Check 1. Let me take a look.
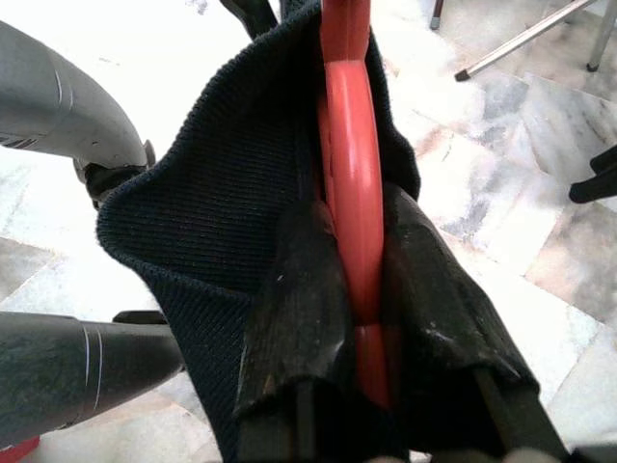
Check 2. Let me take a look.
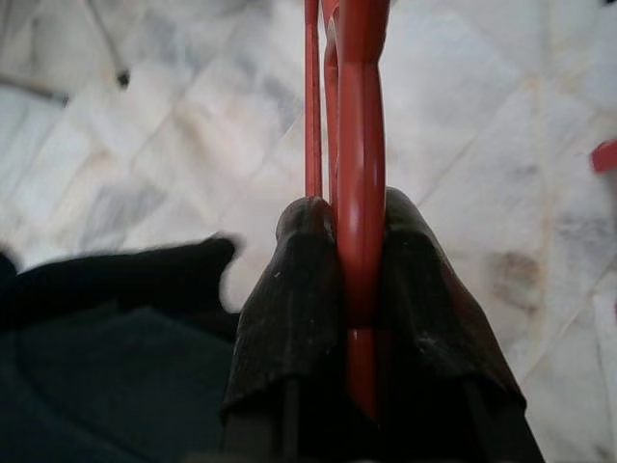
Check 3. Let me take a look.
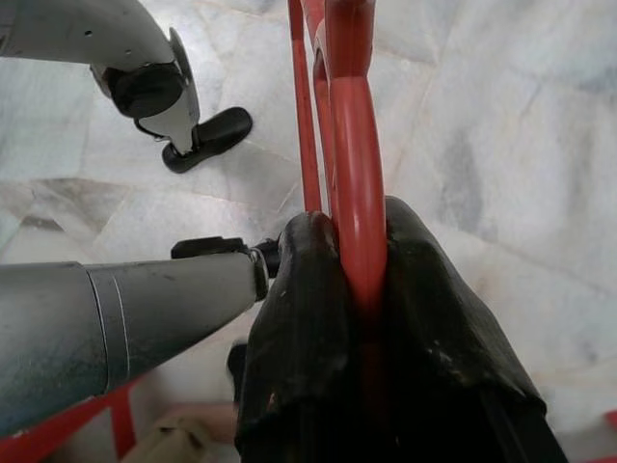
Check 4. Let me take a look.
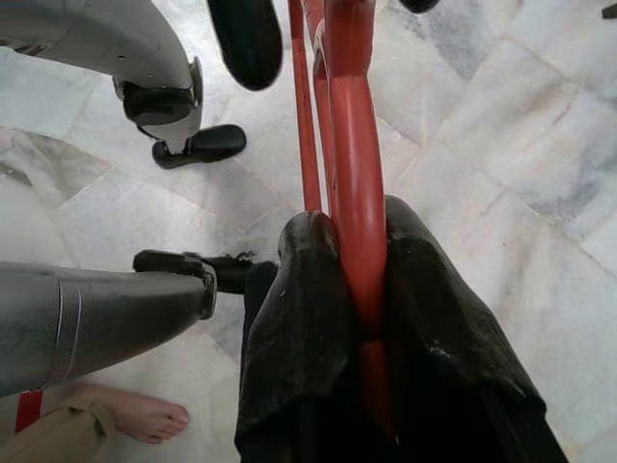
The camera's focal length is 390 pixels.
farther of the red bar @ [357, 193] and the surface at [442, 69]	surface at [442, 69]
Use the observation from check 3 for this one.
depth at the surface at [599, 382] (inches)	27.0
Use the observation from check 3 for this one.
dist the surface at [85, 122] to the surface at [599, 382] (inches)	42.7
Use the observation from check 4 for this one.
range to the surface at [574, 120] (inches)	31.3
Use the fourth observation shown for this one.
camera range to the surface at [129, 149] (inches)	30.7
